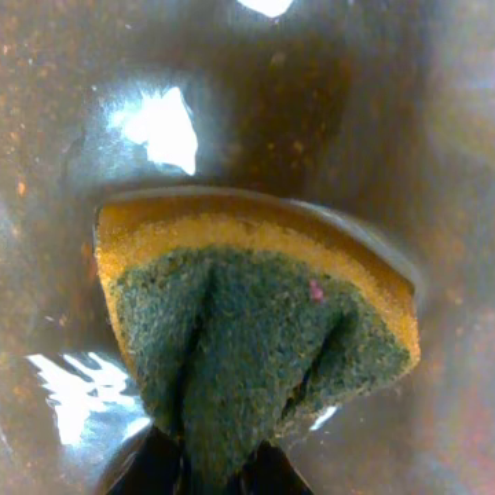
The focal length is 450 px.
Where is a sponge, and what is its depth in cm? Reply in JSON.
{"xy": [263, 310], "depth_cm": 6.6}
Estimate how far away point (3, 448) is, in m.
0.097
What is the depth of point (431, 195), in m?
0.075
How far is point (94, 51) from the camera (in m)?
0.069
